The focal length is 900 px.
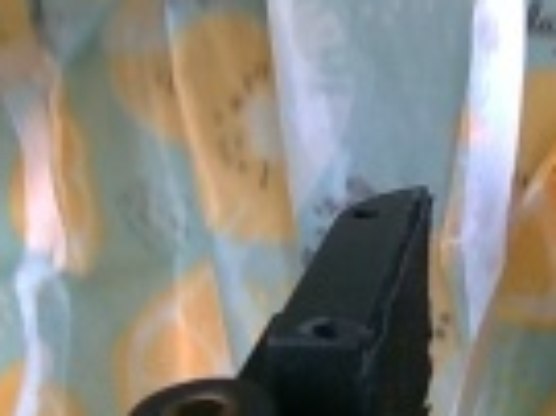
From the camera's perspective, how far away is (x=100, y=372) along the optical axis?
0.635ft

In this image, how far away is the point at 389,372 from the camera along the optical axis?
0.075 m

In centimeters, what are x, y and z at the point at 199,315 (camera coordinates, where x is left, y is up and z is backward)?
(1.4, -2.0, -18.0)

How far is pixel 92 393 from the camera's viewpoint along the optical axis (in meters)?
0.192

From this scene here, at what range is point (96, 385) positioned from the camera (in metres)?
0.193

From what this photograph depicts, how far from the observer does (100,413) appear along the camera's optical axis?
0.190 metres

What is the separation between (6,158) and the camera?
0.216m

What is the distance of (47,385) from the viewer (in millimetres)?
196

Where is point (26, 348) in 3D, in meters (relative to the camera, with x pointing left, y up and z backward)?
(0.049, -0.028, -0.201)

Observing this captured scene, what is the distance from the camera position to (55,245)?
0.206 metres

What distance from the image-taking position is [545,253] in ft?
0.453
